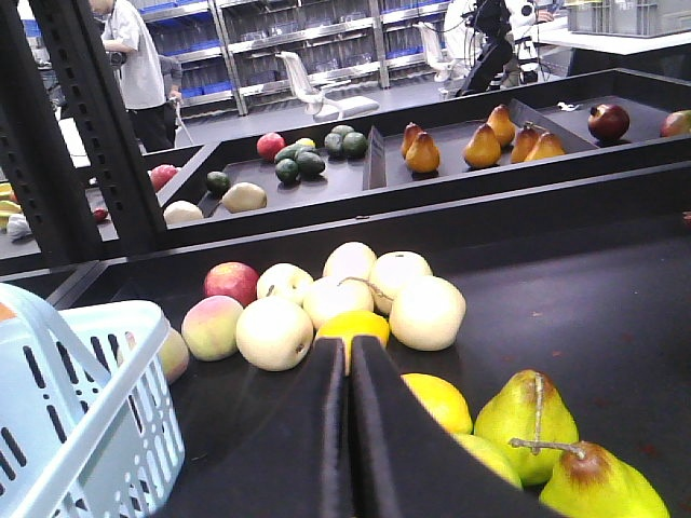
the basket at (92,447) height off gripper centerline, wrist view ... 16.4 centimetres down
gripper tip distance to the yellow round fruit at (443,399) ... 34.2 centimetres
the basket at (92,447) left-right offset ... 15.2 centimetres to the left
